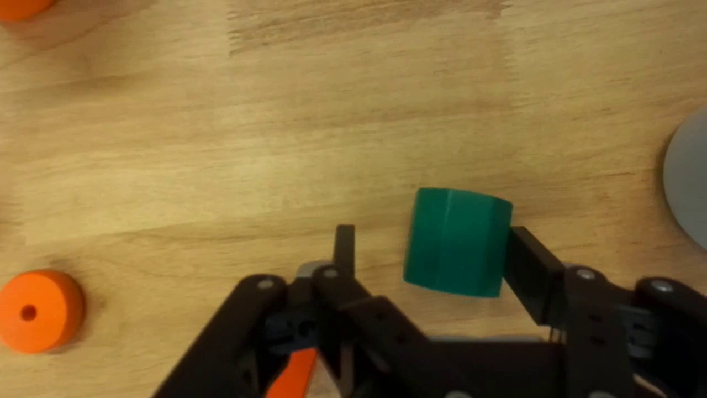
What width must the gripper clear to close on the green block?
About 1.5 in.
